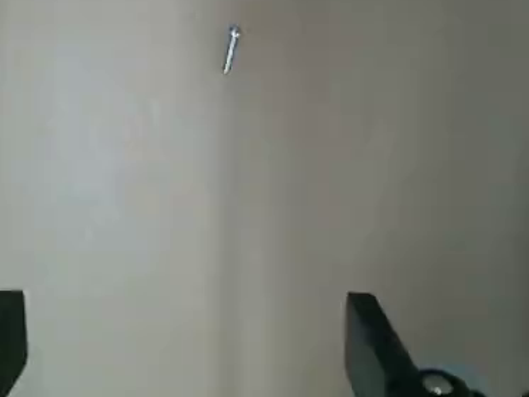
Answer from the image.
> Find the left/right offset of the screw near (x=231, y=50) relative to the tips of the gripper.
Close to 1.4 centimeters right.
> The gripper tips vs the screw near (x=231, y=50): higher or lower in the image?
The gripper tips are lower in the image.
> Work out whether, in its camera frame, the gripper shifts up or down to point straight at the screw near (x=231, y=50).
Looks like up.
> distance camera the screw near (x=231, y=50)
It's roughly 42.8 centimeters from the lens.
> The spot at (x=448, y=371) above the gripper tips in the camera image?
No.
